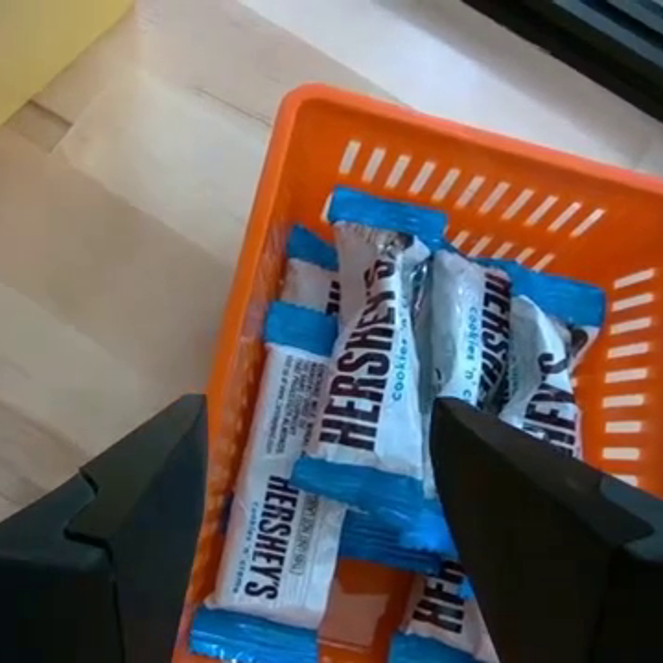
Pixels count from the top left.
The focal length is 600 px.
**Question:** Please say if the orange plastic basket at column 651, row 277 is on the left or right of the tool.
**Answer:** right

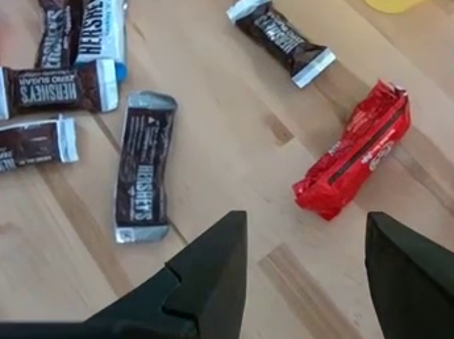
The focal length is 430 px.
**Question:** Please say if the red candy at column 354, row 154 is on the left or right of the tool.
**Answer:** right

